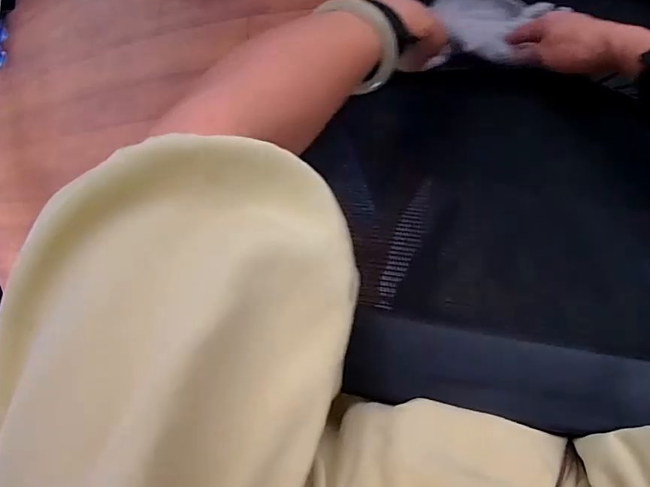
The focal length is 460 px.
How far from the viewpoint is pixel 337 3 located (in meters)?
0.290

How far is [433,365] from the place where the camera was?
0.178m

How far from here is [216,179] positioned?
0.158 metres

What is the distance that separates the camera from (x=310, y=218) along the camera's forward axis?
16.6 cm

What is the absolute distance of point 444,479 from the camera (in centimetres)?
12.8

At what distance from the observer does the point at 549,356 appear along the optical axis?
6.47 inches

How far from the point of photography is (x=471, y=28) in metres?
0.428

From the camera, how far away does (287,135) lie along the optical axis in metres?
0.271

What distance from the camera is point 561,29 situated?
0.313 metres
